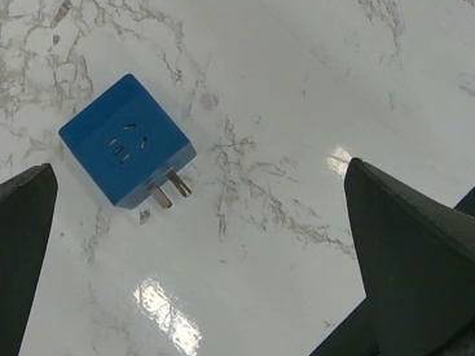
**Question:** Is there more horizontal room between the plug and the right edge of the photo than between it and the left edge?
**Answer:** yes

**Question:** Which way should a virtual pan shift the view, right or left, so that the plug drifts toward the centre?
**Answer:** left

